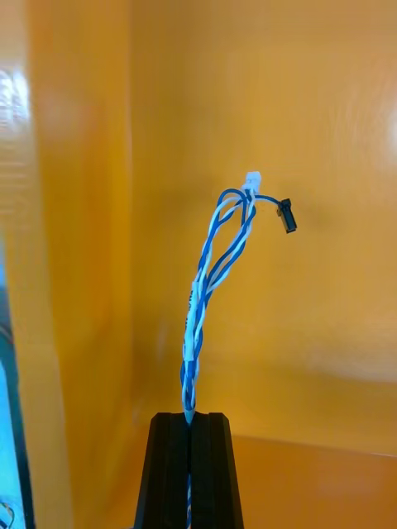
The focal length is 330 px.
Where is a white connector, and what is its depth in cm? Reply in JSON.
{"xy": [252, 180], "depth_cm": 14.4}
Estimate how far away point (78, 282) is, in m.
0.116
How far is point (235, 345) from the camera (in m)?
0.170
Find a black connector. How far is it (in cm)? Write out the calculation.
Pixel: (284, 208)
Edges: (282, 200), (290, 232)
Size in pixels = sqrt((290 - 282)^2 + (232 - 200)^2) = 33 px
Real size ≈ 1.5 cm
Distance from the camera = focal length * real size / size in pixels = 330 * 1.5 / 33 = 15.0 cm
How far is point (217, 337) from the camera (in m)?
0.170
